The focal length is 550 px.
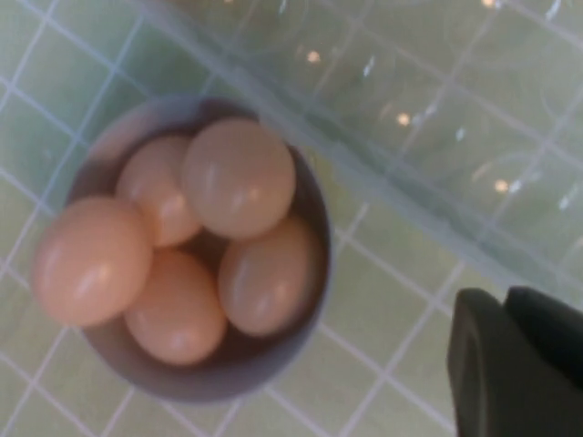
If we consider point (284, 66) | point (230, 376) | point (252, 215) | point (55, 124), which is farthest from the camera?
point (55, 124)

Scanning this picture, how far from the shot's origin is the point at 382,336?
0.817ft

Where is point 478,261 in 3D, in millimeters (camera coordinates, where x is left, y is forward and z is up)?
(-84, 238, -16)

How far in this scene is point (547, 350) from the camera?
9.0 cm

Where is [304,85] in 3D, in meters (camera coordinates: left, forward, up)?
(-0.010, 0.257, 0.065)

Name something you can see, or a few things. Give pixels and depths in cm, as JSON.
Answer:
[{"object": "box wall", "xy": [428, 119], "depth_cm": 24.2}]

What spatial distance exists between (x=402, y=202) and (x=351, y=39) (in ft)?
0.26

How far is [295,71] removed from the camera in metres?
0.26

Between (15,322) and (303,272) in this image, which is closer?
(303,272)

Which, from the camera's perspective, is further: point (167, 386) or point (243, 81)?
point (243, 81)

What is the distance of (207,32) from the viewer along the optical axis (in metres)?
0.27

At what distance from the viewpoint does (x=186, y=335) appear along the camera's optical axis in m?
0.23

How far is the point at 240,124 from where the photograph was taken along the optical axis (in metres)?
0.21

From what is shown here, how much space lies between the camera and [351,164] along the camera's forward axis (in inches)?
9.91

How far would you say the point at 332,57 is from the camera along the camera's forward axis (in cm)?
25.3

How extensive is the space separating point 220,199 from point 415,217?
0.306 ft

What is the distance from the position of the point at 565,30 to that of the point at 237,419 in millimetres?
225
